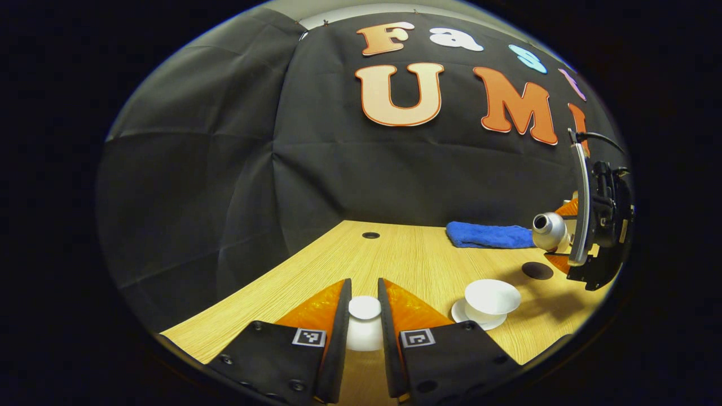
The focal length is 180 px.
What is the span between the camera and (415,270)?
14.29 inches

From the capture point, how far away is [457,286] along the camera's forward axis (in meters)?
0.283

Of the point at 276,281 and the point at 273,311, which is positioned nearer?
the point at 273,311

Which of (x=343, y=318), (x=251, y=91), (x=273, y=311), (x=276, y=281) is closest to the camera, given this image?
(x=343, y=318)

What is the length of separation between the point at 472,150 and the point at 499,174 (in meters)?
0.143

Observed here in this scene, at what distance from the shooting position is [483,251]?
41.8 centimetres

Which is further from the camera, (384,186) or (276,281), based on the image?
(384,186)

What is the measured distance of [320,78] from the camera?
55.0 centimetres

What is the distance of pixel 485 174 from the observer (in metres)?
0.524

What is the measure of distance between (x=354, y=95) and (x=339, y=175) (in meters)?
0.363

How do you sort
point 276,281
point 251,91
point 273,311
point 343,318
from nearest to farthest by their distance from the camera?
1. point 343,318
2. point 273,311
3. point 276,281
4. point 251,91

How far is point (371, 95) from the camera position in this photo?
550 mm

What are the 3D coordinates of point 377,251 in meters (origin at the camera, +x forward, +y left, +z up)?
(0.471, -0.044, -0.135)

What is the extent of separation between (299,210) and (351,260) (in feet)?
1.291

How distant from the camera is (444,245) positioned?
0.494 metres

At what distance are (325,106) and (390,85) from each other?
0.870 feet

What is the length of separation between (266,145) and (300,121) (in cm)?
17.1

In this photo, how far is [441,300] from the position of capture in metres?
0.249

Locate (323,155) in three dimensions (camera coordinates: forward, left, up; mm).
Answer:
(645, 143, 219)

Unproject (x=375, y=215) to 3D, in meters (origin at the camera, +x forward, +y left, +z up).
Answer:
(0.689, -0.056, -0.038)

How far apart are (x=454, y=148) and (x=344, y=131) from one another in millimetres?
403

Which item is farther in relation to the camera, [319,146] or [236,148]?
[319,146]

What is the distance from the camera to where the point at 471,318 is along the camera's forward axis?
160mm
